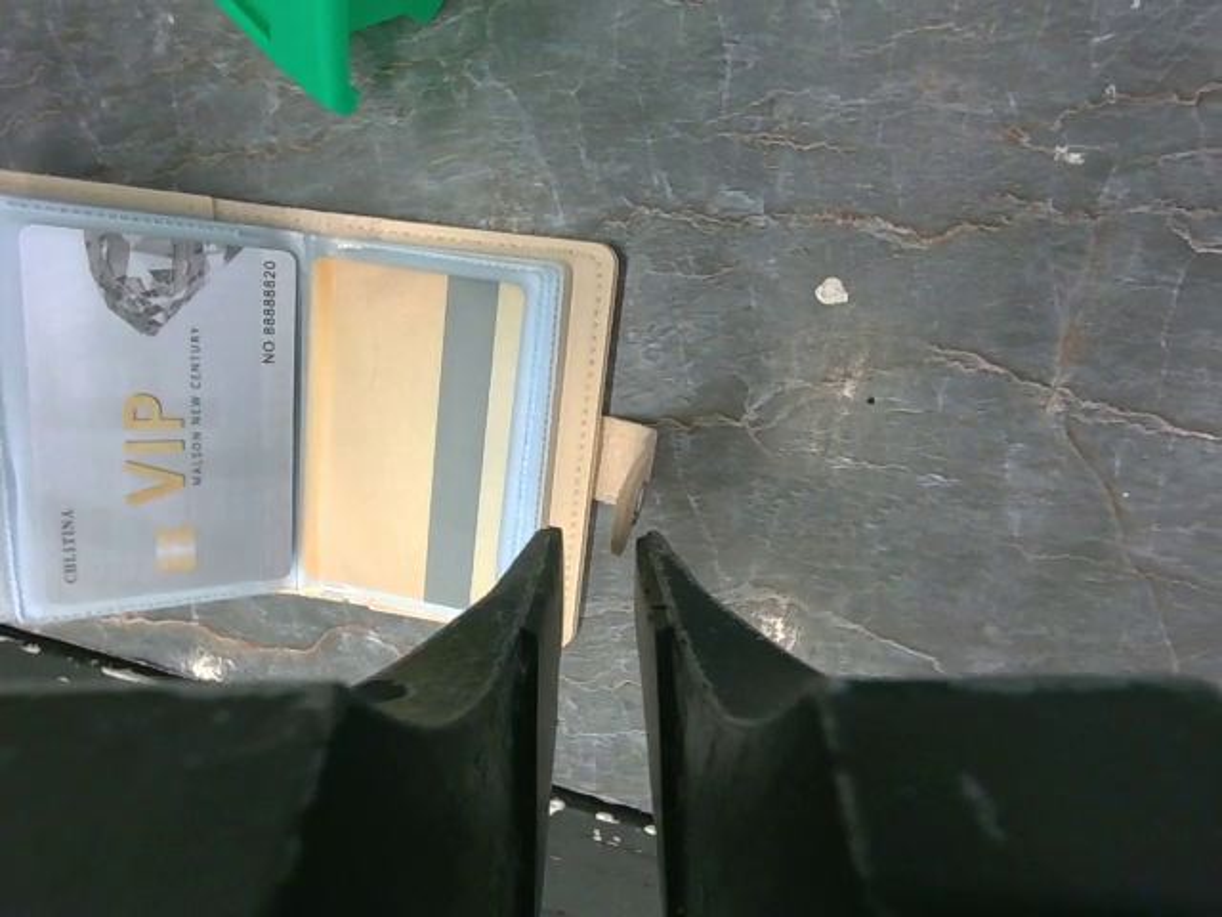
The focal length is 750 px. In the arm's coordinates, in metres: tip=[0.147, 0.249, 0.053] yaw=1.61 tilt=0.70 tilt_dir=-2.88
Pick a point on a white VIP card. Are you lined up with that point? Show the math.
White VIP card: pixel (159, 335)
Spot straight below the gripper: (628, 497)
Error right in the image ~ -0.104 m
Error up in the image ~ 0.042 m
Image right, in the arm's axes = (cos(yaw), sin(yaw)) = (cos(1.61), sin(1.61)) = (-0.039, 0.999)
Image up, in the arm's axes = (-sin(yaw), cos(yaw)) = (-0.999, -0.039)
Move = error right * image right + error up * image up = -0.104 * (-0.039, 0.999) + 0.042 * (-0.999, -0.039) = (-0.038, -0.106) m
New position = tip + move = (0.147, 0.249) + (-0.038, -0.106) = (0.109, 0.143) m
Length of the move = sqrt((-0.038)**2 + (-0.106)**2) = 0.113 m
Lined up (within 0.02 m)? 0.113 >= 0.02, so no
